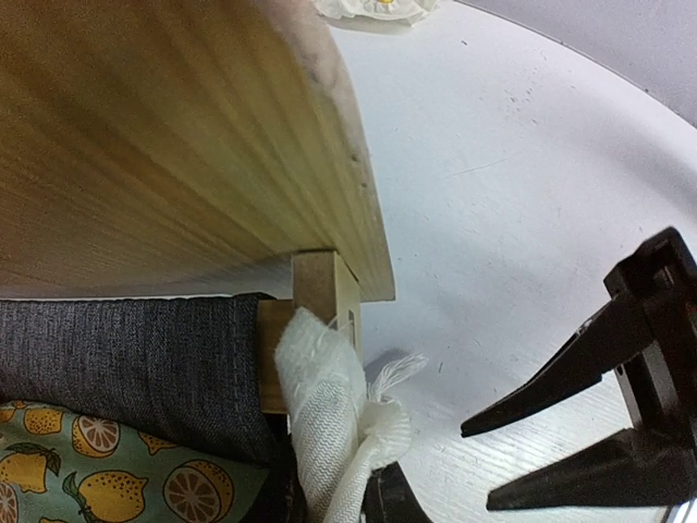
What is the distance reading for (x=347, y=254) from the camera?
0.096 metres

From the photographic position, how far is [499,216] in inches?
11.12

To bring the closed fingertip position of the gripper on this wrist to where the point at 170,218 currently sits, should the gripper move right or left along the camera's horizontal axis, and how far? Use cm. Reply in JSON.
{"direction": "left", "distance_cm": 3.2}

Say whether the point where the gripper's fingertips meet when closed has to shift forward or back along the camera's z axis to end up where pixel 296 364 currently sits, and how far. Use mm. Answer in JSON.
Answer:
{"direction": "back", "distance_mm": 21}

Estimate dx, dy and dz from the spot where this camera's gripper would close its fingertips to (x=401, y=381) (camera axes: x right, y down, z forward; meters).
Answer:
(0.043, 0.034, 0.150)

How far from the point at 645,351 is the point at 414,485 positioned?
183mm

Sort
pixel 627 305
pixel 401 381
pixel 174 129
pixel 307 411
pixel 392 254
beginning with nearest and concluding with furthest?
pixel 174 129 → pixel 307 411 → pixel 627 305 → pixel 401 381 → pixel 392 254

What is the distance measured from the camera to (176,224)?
0.071 meters

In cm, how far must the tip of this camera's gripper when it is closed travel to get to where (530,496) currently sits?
8.0

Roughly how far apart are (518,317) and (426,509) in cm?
15.3

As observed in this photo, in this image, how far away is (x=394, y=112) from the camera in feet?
1.077

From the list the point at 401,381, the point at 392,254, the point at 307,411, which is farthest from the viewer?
the point at 392,254

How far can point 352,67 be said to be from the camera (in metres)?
0.357

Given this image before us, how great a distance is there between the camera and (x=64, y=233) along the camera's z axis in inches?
2.67

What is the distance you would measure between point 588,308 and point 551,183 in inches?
4.51

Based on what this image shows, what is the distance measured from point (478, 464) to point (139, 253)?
0.244m

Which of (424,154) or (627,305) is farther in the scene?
(424,154)

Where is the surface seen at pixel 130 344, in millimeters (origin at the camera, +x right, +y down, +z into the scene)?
(-71, 30, 110)

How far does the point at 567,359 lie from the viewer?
0.105 meters

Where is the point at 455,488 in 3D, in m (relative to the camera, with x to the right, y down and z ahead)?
(0.079, 0.159, 0.212)

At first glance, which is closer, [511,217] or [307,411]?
[307,411]

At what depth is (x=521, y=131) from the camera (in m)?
0.313

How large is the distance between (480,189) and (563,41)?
309 mm

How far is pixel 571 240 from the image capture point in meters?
0.270

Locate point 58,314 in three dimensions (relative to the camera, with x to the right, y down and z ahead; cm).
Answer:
(-10.9, 2.3, 11.5)

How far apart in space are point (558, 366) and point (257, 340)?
0.098 metres

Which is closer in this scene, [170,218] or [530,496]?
[170,218]
